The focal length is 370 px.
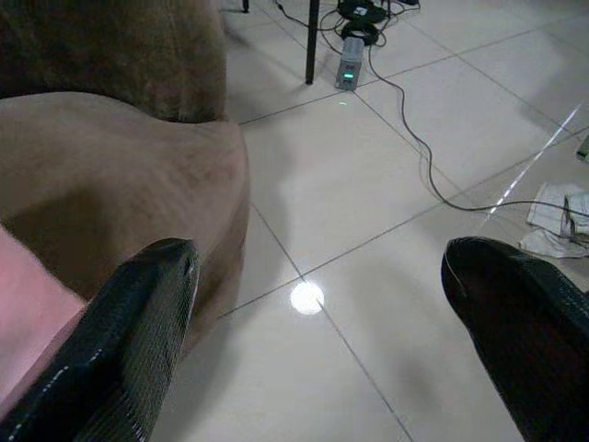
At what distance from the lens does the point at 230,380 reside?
0.753 metres

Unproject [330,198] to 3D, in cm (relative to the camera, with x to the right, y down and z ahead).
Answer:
(10.0, -5.7, 102.1)

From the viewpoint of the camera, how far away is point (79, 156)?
0.556m

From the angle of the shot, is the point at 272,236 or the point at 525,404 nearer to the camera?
the point at 525,404

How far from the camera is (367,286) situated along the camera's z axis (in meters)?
0.879

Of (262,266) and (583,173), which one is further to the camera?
(583,173)

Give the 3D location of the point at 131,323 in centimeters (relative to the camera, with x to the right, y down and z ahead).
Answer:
(-2.7, 1.7, 6.2)

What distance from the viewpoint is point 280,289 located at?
0.868 metres

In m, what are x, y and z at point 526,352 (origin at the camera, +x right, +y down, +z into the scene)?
(0.045, 0.026, 0.072)

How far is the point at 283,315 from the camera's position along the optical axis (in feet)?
2.739

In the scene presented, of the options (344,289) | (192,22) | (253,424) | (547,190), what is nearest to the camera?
(192,22)

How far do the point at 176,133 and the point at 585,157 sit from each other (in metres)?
1.221

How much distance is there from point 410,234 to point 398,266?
0.339 feet

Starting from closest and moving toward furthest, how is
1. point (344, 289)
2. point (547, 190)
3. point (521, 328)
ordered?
point (521, 328), point (344, 289), point (547, 190)

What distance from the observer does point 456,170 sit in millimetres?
1099

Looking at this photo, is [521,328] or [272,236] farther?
[272,236]

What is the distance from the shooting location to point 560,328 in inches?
2.49

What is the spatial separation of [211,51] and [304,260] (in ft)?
1.709

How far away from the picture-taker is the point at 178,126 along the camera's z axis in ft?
2.090

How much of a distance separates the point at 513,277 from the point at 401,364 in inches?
30.98

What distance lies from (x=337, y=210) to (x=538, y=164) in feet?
2.148

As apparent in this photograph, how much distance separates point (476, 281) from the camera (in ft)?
0.286

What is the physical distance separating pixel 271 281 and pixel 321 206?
9.92 inches
